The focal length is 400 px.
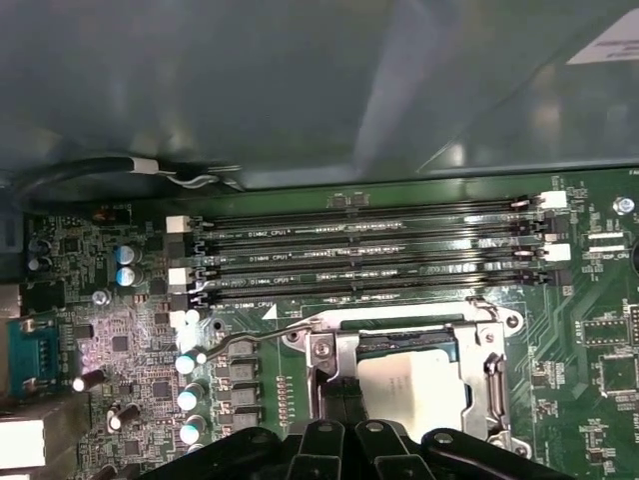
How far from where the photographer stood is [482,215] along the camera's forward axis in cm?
16.8

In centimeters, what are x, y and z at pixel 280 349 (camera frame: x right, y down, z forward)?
(-1.6, 4.5, 17.0)

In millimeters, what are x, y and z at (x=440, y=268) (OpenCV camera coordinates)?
(52, 10, 168)

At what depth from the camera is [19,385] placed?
0.16 metres

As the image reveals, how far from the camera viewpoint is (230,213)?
0.17 meters

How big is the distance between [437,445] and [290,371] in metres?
0.08

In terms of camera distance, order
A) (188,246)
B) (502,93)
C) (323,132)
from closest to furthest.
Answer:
(502,93) < (323,132) < (188,246)

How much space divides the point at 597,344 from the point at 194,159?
0.18 metres

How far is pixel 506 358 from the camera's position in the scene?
6.65 inches

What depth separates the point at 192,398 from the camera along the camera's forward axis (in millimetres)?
161

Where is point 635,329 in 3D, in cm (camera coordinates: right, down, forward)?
(13.7, 3.7, 16.9)

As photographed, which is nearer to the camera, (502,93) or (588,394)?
(502,93)

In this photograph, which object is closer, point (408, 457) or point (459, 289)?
point (408, 457)

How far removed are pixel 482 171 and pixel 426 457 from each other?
0.12 meters

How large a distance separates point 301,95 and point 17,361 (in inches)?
6.39

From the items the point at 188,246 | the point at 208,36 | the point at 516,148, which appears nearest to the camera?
the point at 208,36

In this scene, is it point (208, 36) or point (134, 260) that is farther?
point (134, 260)

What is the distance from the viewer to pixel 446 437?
0.356 ft

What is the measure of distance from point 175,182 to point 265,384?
3.59 inches

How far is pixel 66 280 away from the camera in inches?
6.75

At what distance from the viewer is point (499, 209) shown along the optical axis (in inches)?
6.57

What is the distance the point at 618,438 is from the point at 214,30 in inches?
8.45

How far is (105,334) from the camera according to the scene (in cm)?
17.1
